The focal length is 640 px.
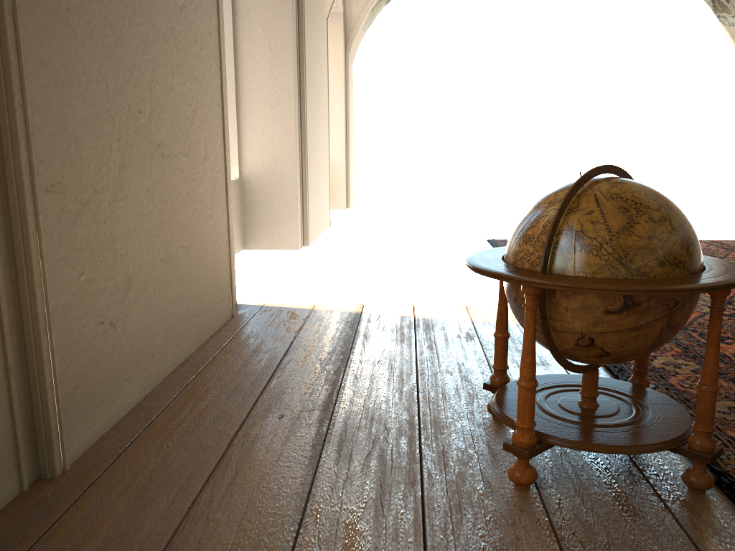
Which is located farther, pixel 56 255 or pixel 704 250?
pixel 704 250

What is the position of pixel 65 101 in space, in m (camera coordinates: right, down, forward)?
(-1.45, -0.90, 3.06)

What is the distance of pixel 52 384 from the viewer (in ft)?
9.74

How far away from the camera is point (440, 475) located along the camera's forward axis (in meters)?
3.03

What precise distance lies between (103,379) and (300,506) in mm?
1424

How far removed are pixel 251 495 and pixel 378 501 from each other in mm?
569

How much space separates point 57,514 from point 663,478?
272 cm

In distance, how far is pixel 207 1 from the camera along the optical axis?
5.20m

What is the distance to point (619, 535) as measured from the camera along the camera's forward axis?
2.54 metres

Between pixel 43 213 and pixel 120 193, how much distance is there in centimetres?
83

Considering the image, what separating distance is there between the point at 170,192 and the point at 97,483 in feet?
7.09

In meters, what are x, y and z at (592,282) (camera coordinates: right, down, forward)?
(0.91, -0.02, 2.57)

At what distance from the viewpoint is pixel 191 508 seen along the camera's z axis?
2743 mm

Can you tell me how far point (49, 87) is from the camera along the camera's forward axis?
2.93m

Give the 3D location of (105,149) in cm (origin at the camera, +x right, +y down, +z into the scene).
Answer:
(-143, -76, 348)

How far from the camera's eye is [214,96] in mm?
5439

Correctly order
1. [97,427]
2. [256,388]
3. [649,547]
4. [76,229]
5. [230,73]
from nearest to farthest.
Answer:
1. [649,547]
2. [76,229]
3. [97,427]
4. [256,388]
5. [230,73]

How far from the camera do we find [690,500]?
2.79m

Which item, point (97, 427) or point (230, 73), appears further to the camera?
point (230, 73)

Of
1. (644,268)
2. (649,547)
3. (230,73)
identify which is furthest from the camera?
(230,73)

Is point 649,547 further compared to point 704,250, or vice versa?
point 704,250

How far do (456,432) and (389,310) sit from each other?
2.83 meters

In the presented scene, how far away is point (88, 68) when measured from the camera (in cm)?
328
